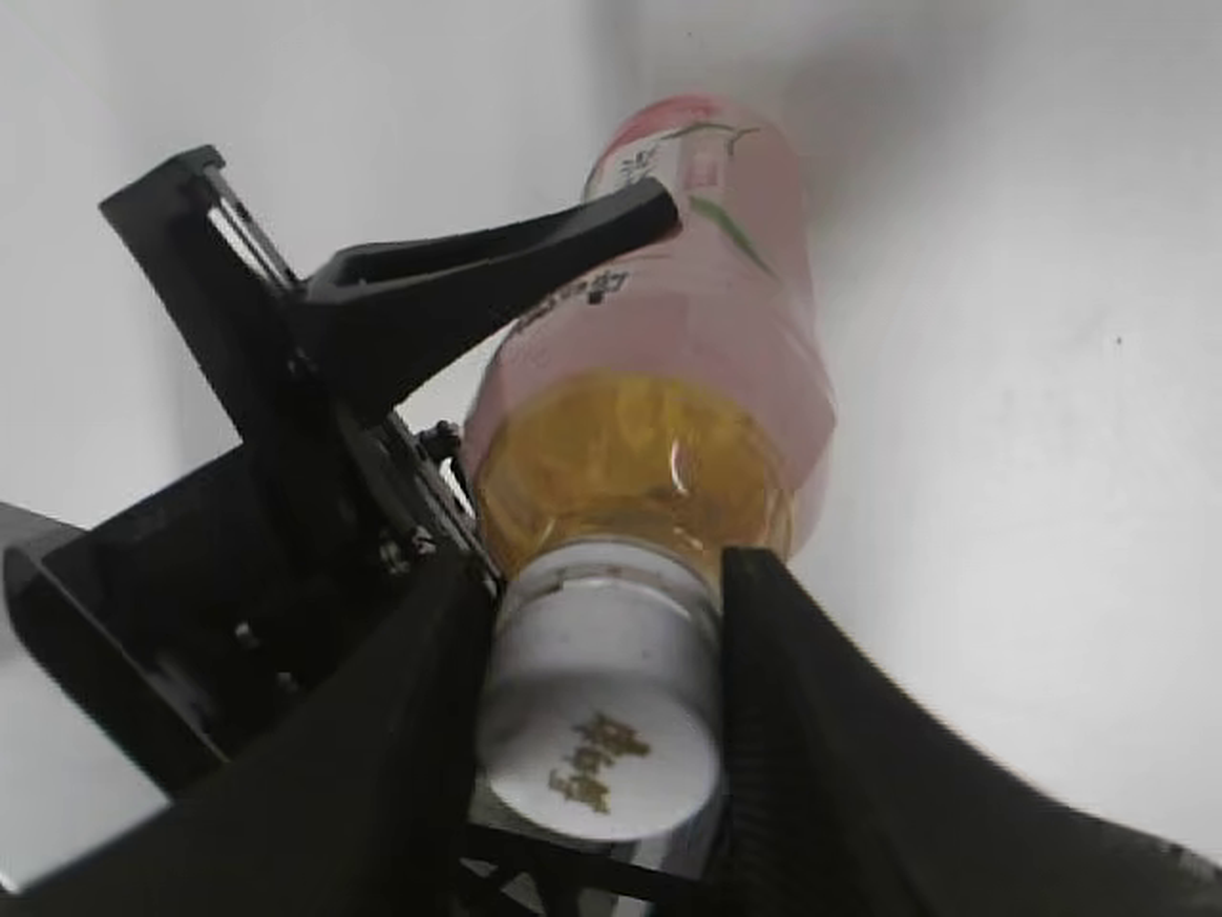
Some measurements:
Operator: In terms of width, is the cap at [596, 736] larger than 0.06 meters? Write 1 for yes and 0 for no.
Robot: 0
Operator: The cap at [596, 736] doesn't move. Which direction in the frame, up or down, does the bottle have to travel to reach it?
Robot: down
